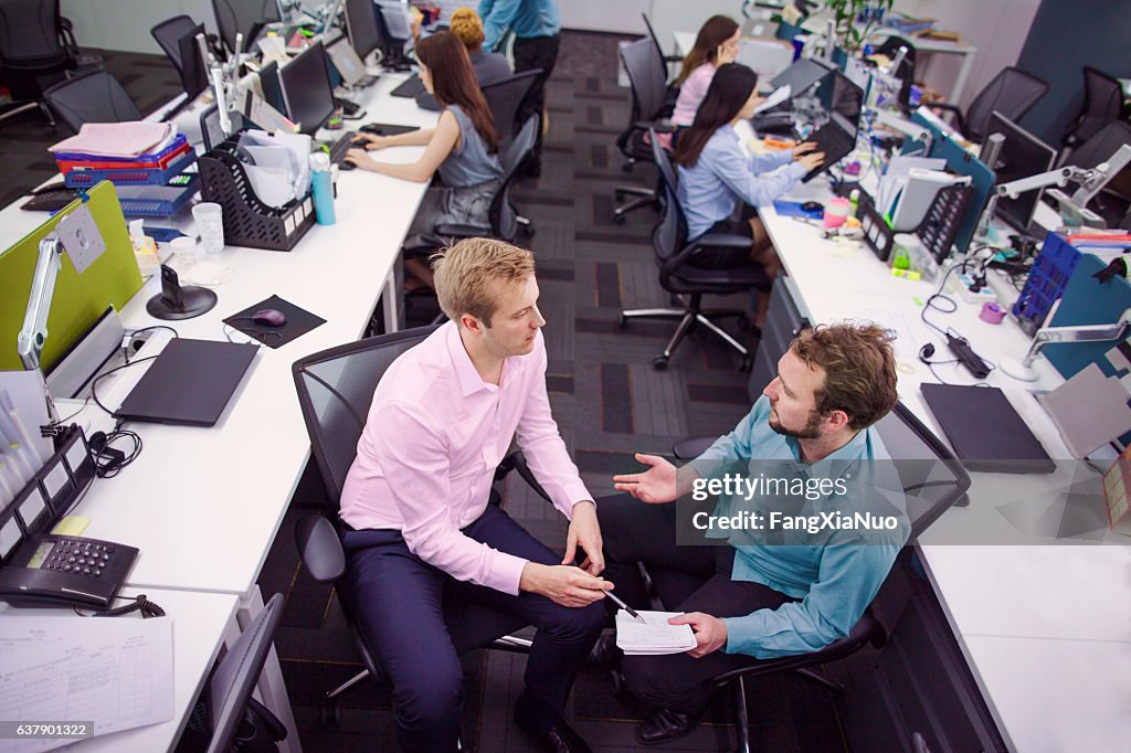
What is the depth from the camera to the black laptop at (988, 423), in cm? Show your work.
Edge pixels: (921, 385), (1053, 470)
Real size parallel to the image plane ≈ 41.5 cm
Apparent size = √((1053 - 921)² + (470 - 385)²) = 157 px
Focal length ≈ 710 px
Depth = focal length × real size / apparent size = 710 × 41.5 / 157 = 187.7 cm
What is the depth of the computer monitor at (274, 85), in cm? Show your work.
Edge pixels: (273, 61), (284, 116)
Real size parallel to the image plane ≈ 23.1 cm
Apparent size = √((284 - 273)² + (116 - 61)²) = 56 px
Depth = focal length × real size / apparent size = 710 × 23.1 / 56 = 292.9 cm
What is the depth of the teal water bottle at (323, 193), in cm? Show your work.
Edge pixels: (320, 151), (326, 226)
Real size parallel to the image plane ≈ 27.0 cm
Apparent size = √((326 - 320)² + (226 - 151)²) = 75 px
Depth = focal length × real size / apparent size = 710 × 27.0 / 75 = 255.6 cm
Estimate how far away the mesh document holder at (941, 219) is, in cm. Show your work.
Edge pixels: (970, 185), (936, 262)
Real size parallel to the image plane ≈ 30.6 cm
Apparent size = √((970 - 936)² + (262 - 185)²) = 84 px
Depth = focal length × real size / apparent size = 710 × 30.6 / 84 = 258.6 cm
